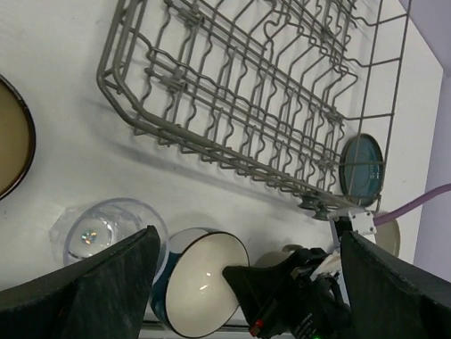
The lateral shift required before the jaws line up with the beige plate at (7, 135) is 7.4 inches left.
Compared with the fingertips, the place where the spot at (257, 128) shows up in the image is higher.
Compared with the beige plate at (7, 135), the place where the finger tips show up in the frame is lower.
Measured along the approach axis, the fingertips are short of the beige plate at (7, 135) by 4.6 inches.
